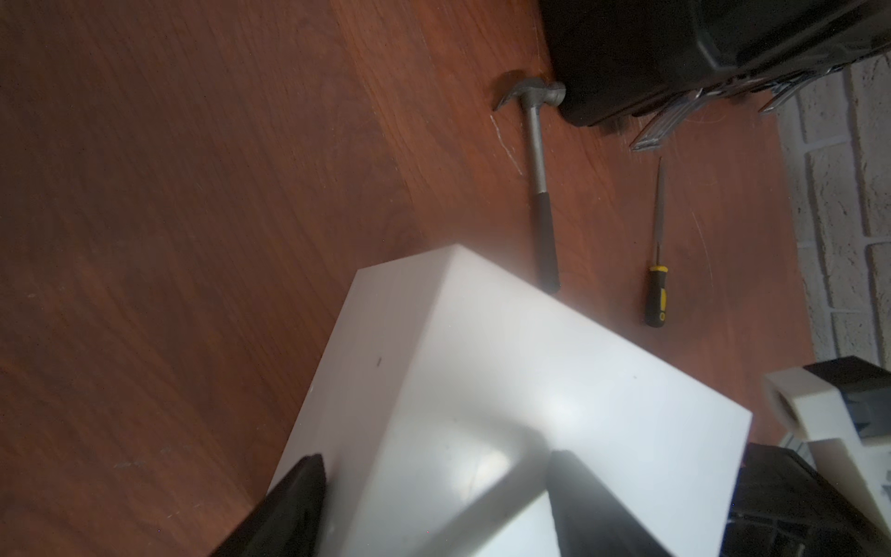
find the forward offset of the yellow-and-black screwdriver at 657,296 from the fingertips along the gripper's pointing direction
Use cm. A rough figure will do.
23 cm
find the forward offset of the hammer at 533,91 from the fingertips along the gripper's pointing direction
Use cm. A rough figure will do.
23 cm
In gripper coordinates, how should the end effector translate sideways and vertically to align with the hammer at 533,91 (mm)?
77 mm right; 104 mm up
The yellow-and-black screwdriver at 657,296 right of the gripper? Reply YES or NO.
YES
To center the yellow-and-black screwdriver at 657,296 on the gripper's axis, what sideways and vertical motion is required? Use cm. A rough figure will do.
23 cm right; 7 cm down
